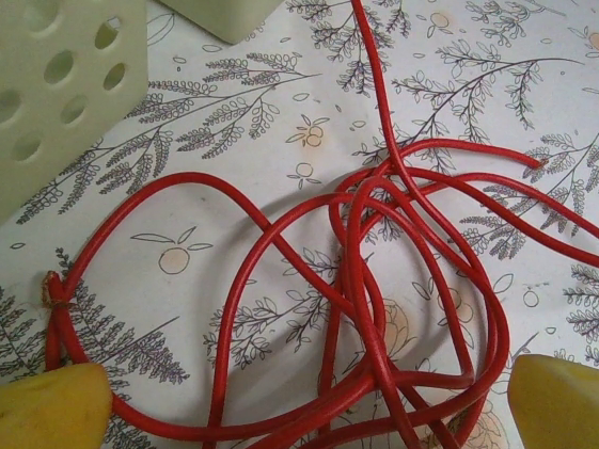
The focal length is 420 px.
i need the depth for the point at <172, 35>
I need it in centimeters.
Approx. 15.0 centimeters

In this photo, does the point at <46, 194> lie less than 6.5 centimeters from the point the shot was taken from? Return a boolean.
False

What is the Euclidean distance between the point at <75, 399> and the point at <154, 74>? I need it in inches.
Approx. 4.1 inches

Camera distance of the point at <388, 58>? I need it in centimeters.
Approx. 17.1 centimeters

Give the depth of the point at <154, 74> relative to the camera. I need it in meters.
Approx. 0.142 meters

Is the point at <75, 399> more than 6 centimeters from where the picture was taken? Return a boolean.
True

